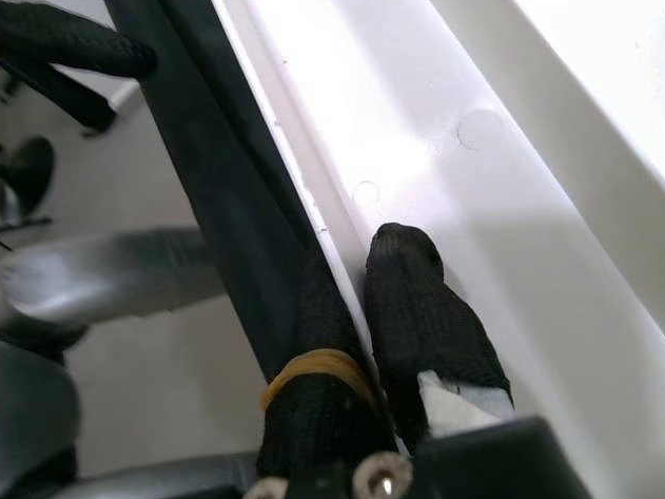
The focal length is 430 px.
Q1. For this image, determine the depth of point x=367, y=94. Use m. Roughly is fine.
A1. Maybe 0.15 metres.

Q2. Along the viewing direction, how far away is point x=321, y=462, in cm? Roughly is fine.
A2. Close to 6 centimetres.

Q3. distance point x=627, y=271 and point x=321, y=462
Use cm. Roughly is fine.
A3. Just about 9 centimetres.

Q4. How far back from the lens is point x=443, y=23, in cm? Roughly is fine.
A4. Depth: 14 centimetres.

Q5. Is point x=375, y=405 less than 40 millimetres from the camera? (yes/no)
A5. no

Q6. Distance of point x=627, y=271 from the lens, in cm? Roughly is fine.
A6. That's 11 centimetres.

